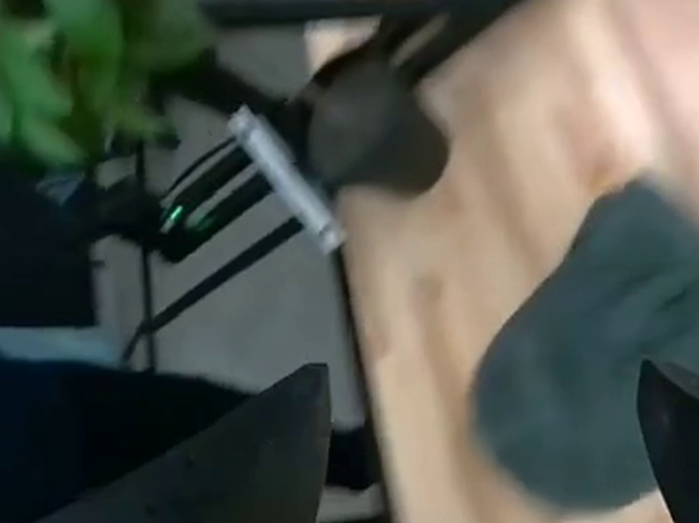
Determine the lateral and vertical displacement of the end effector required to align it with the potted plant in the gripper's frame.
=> 16.6 cm left, 6.3 cm up.
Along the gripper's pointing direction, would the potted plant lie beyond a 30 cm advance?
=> Nope.
